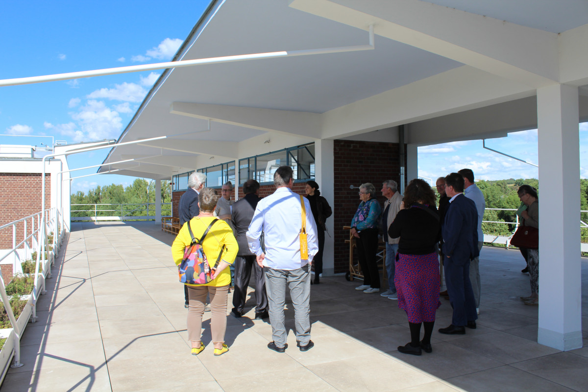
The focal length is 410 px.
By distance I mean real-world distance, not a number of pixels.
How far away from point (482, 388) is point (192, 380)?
2.15 metres

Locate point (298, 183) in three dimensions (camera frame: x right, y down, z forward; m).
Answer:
(0.09, -0.25, 8.34)

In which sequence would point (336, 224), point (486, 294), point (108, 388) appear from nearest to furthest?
point (108, 388) → point (486, 294) → point (336, 224)

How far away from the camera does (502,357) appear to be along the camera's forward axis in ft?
12.0

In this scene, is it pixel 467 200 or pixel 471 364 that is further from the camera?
pixel 467 200

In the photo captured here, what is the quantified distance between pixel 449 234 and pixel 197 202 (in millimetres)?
2768

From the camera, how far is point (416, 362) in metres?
3.54

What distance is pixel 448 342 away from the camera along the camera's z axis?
4.05 metres

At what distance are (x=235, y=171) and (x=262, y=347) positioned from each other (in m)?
8.76

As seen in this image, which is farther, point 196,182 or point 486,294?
point 486,294

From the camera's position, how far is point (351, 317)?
4.92 m

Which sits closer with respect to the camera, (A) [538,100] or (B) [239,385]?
(B) [239,385]

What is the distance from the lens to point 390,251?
19.3ft

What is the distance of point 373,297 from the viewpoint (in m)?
5.92

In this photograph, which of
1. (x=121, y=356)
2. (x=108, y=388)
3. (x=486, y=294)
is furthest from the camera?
(x=486, y=294)

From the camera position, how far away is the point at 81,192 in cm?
4641

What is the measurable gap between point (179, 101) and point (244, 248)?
3.11 m

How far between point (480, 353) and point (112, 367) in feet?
10.5

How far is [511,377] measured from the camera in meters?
3.24

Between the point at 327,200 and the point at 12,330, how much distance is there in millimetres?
5131

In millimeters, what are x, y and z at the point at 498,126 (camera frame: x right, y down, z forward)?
(3529, -1204, 7156)

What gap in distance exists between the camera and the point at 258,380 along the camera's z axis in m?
3.17

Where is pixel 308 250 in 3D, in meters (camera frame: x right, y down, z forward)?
(0.13, 0.49, 3.75)
